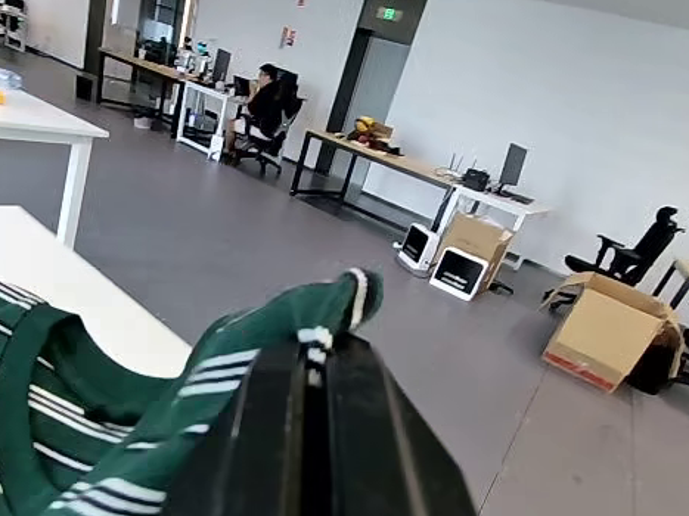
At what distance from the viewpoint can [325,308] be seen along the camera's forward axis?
0.092 metres

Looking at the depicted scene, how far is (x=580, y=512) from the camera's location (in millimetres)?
1336

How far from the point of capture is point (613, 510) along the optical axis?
138.4cm

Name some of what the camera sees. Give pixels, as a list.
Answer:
- T-shirt (55, 466)

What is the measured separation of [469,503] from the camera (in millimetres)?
59

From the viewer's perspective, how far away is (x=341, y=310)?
0.302 ft

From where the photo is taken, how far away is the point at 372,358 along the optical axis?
8.1 centimetres

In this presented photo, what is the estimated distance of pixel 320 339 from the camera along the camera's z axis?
0.277 feet
